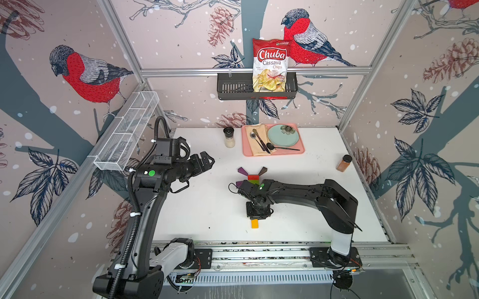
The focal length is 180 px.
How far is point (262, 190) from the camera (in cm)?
64.3
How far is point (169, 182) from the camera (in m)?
0.46
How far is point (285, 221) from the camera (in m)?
0.85
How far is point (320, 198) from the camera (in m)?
0.49
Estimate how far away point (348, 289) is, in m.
0.68
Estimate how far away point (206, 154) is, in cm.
63.0
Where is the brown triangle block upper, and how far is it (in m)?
(264, 169), 0.993 m
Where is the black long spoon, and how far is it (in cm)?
(270, 145), 110.8 cm
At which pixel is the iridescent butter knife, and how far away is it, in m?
(267, 150), 1.103 m
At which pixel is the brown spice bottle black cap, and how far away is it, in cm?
(342, 166), 97.6 cm
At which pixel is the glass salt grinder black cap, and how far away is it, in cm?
(230, 142), 109.1 cm
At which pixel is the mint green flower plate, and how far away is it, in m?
(278, 135), 1.166 m
